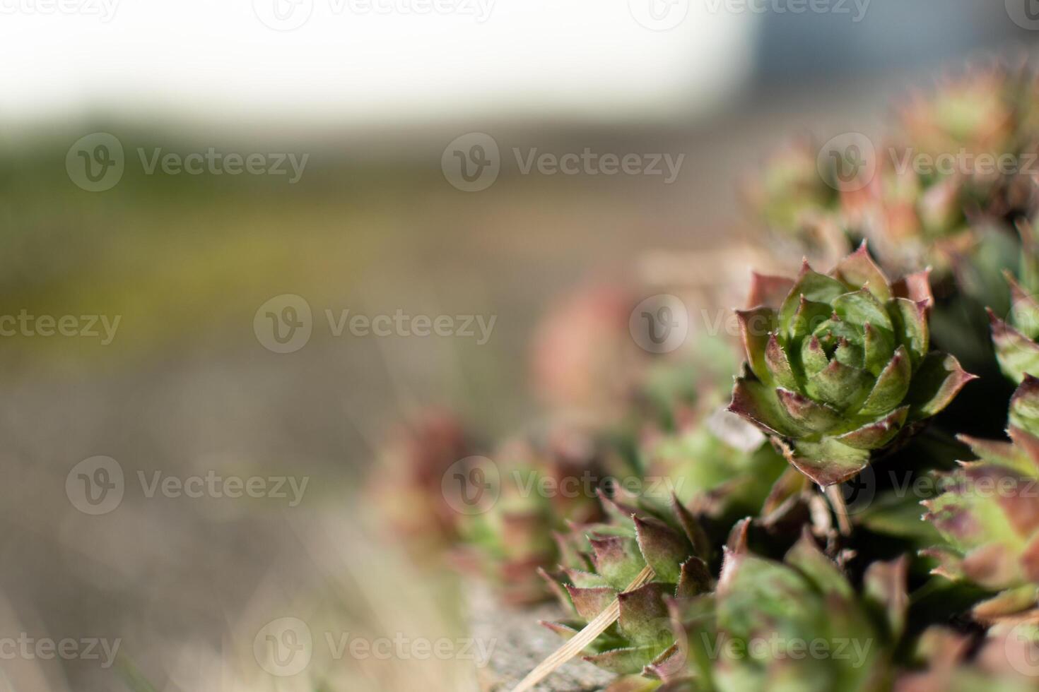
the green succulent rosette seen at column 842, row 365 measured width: 1.2 inches
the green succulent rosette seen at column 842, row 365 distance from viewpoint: 6.4 inches
